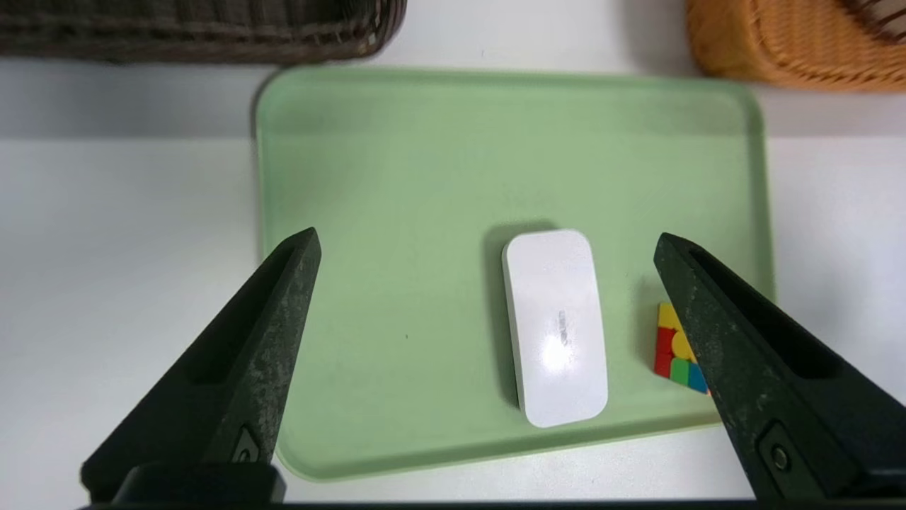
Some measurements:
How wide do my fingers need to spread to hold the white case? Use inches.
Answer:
2.5 inches
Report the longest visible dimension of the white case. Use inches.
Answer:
5.2 inches
